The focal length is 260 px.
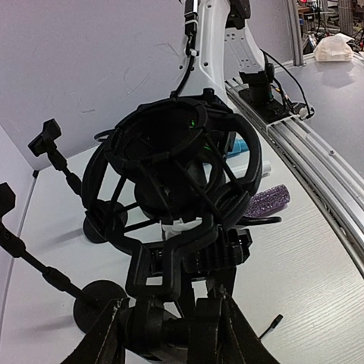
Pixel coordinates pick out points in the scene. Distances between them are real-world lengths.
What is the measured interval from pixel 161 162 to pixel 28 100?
2.622 ft

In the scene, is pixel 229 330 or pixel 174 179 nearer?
pixel 229 330

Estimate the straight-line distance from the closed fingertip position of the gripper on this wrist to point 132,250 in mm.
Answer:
29

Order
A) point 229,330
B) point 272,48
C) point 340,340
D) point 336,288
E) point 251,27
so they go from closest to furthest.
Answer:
1. point 229,330
2. point 340,340
3. point 336,288
4. point 251,27
5. point 272,48

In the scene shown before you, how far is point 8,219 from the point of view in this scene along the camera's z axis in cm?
62.9

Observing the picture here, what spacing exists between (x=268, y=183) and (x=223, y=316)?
45.3 centimetres

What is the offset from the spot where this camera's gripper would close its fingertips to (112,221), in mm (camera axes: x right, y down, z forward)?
(-27, -33, 20)

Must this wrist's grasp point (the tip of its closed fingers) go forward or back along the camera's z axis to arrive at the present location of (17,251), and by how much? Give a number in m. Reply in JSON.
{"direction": "forward", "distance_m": 0.169}

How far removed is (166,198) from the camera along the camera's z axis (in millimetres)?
114

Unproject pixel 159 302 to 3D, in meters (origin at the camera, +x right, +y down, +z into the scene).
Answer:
(-0.008, 0.044, 0.087)

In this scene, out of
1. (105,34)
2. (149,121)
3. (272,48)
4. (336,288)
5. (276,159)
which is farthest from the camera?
(272,48)

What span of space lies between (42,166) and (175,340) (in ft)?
3.120

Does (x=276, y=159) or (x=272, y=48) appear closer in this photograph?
(x=276, y=159)

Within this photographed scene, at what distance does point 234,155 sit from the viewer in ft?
1.944

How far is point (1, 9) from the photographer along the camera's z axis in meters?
0.494

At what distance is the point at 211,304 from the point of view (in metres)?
0.084

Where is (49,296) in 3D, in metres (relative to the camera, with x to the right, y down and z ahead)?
(-0.272, 0.239, 0.452)

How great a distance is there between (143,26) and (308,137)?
543 millimetres

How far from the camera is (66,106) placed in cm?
74.8

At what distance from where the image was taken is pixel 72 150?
85.5 centimetres

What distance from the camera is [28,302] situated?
1.481 feet

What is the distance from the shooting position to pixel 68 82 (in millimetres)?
702

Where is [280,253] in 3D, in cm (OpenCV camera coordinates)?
(16.3, 11.8, 39.4)

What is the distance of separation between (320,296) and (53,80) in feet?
2.789

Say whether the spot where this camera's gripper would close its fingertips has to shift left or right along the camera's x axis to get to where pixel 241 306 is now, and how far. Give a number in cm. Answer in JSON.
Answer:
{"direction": "right", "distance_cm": 9.6}

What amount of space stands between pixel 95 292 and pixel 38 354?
0.181m

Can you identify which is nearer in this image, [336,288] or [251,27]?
[336,288]
